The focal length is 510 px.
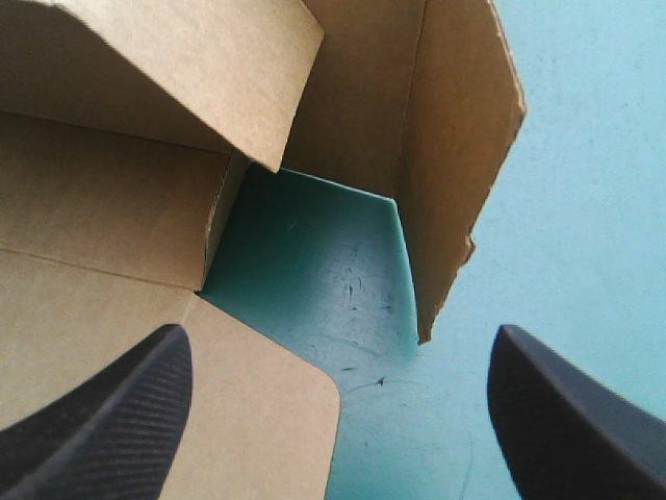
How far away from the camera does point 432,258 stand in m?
0.254

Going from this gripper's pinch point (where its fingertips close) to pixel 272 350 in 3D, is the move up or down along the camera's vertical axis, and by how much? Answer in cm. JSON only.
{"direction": "down", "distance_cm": 3.8}

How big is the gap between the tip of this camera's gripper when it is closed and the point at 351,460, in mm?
172

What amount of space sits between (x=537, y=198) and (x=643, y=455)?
0.935ft

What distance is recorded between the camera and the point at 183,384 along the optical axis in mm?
116

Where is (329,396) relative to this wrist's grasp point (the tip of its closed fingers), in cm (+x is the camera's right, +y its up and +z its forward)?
(-0.3, -6.1, 15.8)

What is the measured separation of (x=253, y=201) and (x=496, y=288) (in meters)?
0.161

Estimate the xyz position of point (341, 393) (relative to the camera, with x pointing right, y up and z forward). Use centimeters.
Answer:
(0.5, -9.2, 28.3)

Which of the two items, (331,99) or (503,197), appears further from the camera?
(503,197)

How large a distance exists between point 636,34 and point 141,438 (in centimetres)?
44.4

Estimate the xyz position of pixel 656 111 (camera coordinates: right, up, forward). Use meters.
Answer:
(0.228, 0.080, 0.365)

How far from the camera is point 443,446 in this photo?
0.272 meters

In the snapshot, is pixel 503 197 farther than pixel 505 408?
Yes

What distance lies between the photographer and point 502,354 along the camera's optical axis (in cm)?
11.2

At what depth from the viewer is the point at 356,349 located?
294 millimetres

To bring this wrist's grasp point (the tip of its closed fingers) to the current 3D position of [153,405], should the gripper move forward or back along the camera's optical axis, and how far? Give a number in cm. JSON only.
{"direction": "back", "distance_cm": 2.3}

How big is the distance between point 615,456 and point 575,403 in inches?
0.55

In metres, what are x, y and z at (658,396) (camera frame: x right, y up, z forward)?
(0.177, -0.093, 0.282)

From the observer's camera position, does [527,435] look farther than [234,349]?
No

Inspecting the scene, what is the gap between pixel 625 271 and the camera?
313 mm

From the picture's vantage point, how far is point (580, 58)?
387 millimetres

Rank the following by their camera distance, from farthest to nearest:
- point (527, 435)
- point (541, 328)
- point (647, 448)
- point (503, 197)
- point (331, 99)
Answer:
point (503, 197), point (541, 328), point (331, 99), point (527, 435), point (647, 448)

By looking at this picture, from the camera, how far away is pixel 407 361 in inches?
11.44

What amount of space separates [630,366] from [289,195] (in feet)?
0.730

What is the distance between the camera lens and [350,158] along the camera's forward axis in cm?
30.8

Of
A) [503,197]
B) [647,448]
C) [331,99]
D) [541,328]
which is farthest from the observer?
[503,197]
